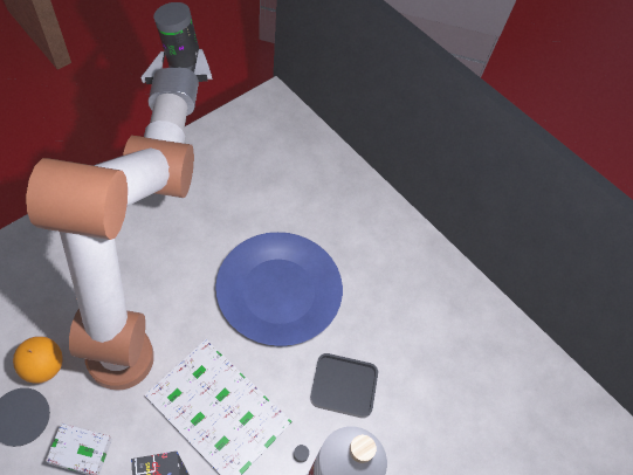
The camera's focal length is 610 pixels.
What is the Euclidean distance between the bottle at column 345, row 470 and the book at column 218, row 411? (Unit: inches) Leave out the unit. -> 13.4
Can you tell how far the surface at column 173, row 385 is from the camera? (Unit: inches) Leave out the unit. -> 40.5
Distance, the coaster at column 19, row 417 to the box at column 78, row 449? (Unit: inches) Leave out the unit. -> 5.1
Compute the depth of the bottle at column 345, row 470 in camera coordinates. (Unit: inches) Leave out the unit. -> 29.1
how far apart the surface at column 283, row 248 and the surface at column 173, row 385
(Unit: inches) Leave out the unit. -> 13.3
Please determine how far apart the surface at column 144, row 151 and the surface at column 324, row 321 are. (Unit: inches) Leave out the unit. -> 17.3
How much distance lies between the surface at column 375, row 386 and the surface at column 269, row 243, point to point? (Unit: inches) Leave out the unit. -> 13.3
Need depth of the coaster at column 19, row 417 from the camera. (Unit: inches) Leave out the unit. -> 38.5
